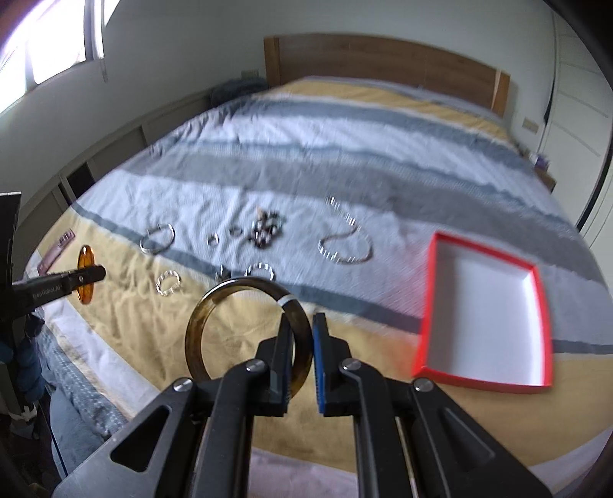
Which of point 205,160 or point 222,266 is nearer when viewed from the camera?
point 222,266

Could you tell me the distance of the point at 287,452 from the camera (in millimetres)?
164

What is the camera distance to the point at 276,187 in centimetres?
45.0

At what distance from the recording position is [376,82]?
3.620 feet

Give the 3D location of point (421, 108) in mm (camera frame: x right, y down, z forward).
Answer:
(649, -819, 986)

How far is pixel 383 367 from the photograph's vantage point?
0.218 m

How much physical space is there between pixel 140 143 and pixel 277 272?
154.4 cm

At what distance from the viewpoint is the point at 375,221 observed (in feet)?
1.211

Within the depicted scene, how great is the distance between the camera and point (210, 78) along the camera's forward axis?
1.405 m

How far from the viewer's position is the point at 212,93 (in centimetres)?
147.4

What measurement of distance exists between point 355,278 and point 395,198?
0.210m

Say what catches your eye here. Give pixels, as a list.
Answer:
- chain necklace (345, 241)
- twisted silver bracelet (168, 284)
- beaded bracelet (266, 230)
- amber bangle (86, 257)
- dark olive-brown bangle (215, 303)

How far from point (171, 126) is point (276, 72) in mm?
910

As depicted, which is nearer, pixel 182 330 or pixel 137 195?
pixel 182 330

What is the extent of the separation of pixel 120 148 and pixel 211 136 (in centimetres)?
87.8

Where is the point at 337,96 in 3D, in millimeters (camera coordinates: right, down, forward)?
(189, -905, 1086)

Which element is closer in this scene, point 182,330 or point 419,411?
point 419,411

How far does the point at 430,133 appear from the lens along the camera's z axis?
73.8 centimetres
